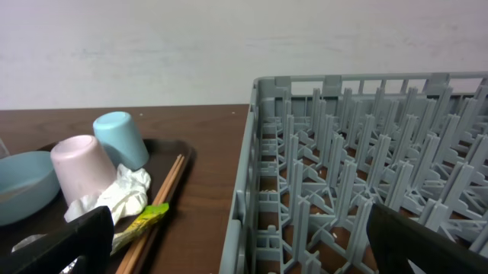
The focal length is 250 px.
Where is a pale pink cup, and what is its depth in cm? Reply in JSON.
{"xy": [84, 167], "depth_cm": 30.7}
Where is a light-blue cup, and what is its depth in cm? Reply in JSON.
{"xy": [116, 130], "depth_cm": 36.7}
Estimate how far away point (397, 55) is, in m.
0.535
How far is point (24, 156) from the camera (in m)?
0.376
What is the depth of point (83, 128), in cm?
55.3
